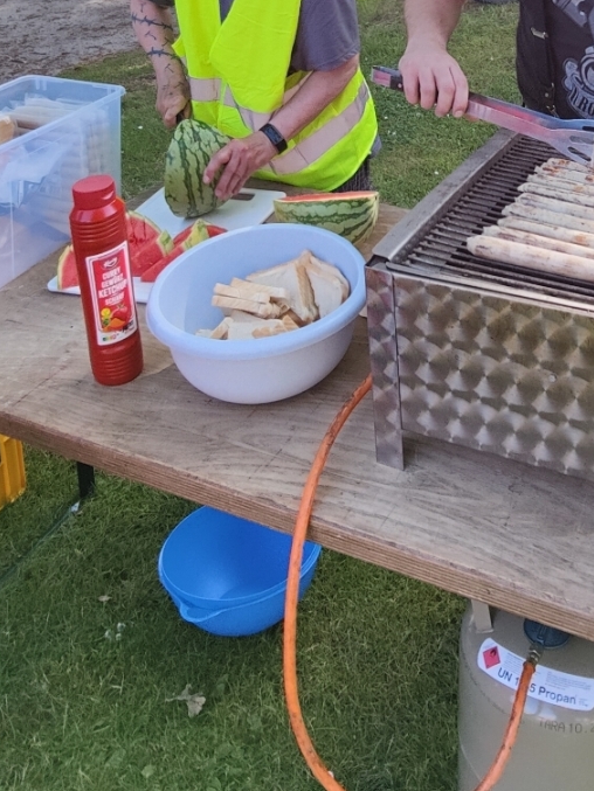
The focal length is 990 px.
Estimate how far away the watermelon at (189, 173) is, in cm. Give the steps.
Edges: (200, 120), (188, 219)
Physical size ≈ 27.4 cm
Apparent size = √((200 − 188)² + (219 − 120)²) = 100 px
Depth = focal length × physical size ÷ apparent size = 990 × 27.4 ÷ 100 = 271.3 cm
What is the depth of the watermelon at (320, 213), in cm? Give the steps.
Edges: (273, 217), (378, 217)
Physical size ≈ 26.6 cm
Apparent size = 378 − 273 = 105 px
Depth = focal length × physical size ÷ apparent size = 990 × 26.6 ÷ 105 = 250.8 cm
